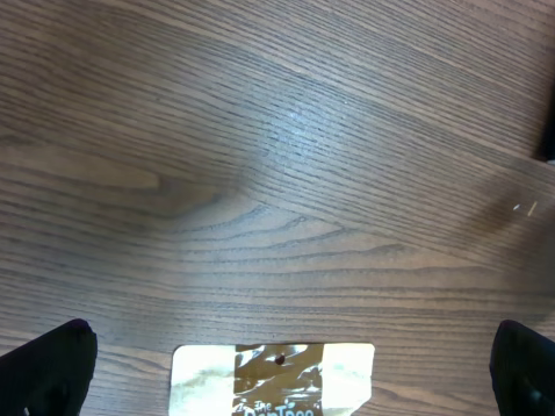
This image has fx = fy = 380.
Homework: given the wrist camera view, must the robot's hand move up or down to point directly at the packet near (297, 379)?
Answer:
Should be down.
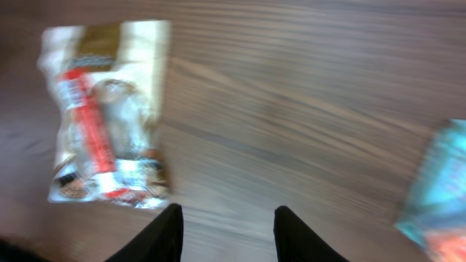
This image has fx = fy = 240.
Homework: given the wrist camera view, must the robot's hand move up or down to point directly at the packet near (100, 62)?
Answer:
Should be up.
